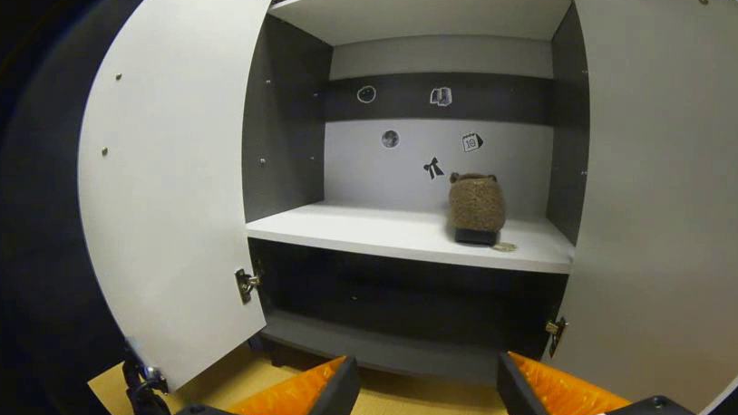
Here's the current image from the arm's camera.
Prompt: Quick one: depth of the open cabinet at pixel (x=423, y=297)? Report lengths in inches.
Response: Approximately 21.5 in.

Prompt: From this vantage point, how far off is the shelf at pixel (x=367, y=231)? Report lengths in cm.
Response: Approximately 40.5 cm.

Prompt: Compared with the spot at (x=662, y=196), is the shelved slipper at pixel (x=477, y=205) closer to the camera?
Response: No.

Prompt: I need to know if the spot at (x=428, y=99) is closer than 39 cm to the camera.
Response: No.

